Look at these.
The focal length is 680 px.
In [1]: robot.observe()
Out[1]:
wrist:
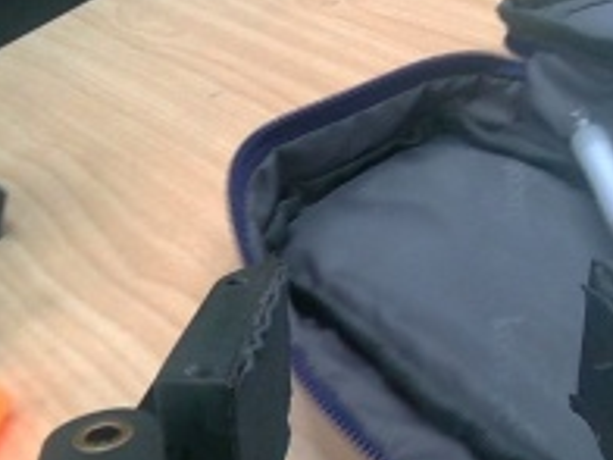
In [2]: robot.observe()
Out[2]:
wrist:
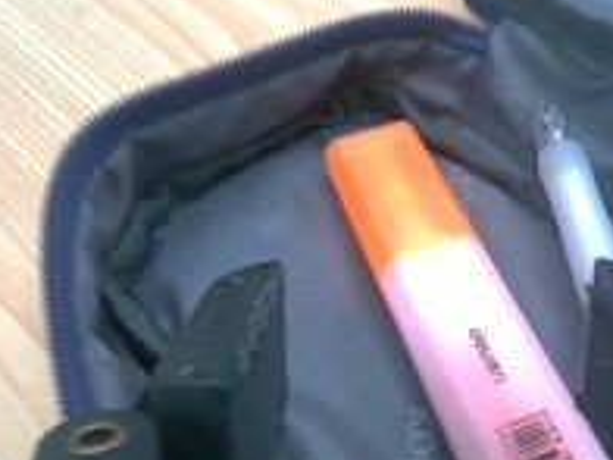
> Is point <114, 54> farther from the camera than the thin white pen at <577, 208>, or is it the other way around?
Point <114, 54>
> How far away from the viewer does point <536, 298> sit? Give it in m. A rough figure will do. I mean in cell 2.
0.15 meters
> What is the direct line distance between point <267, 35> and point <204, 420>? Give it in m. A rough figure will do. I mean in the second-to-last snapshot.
0.32 meters
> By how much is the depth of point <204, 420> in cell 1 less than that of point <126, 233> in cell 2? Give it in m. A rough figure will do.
0.09 meters
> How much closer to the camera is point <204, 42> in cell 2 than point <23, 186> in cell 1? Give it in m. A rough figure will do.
0.08 meters
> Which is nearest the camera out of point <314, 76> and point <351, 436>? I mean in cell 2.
Point <351, 436>
